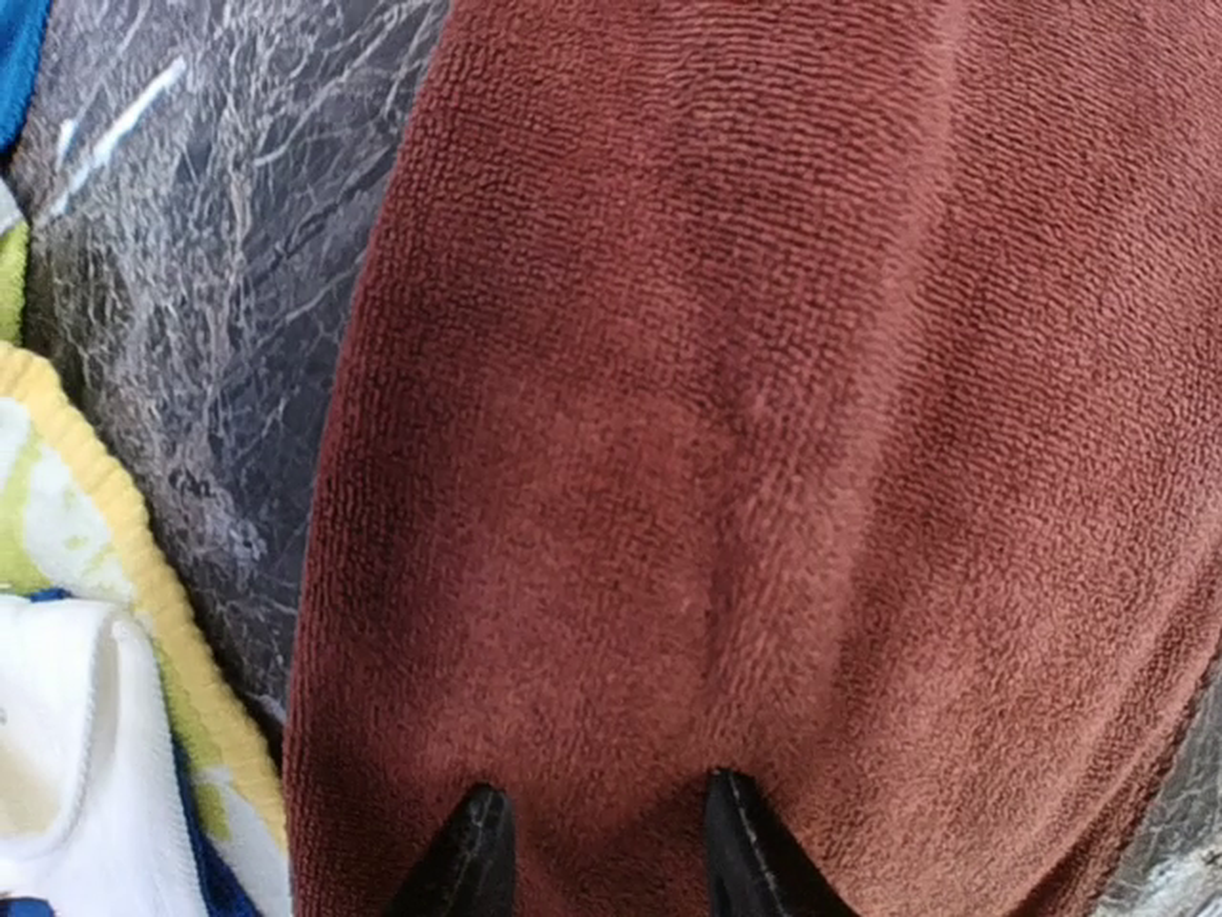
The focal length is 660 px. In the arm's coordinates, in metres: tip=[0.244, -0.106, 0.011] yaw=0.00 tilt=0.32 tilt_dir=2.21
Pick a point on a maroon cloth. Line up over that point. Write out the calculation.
Maroon cloth: pixel (764, 383)
Spot straight below the gripper: (610, 807)
Offset right in the image ~ 0.020 m
Offset up in the image ~ 0.064 m
Image right, in the arm's axes = (cos(yaw), sin(yaw)) = (cos(0.00), sin(0.00)) = (1.000, 0.000)
Image up, in the arm's axes = (-sin(yaw), cos(yaw)) = (0.000, 1.000)
Move = offset right * image right + offset up * image up = 0.020 * (1.000, 0.000) + 0.064 * (0.000, 1.000) = (0.020, 0.064) m
Goal = tip + move = (0.244, -0.106) + (0.020, 0.064) = (0.264, -0.042) m
Length of the move = sqrt(0.020**2 + 0.064**2) = 0.067 m
Already lined up (within 0.02 m)? 0.067 >= 0.02, so no
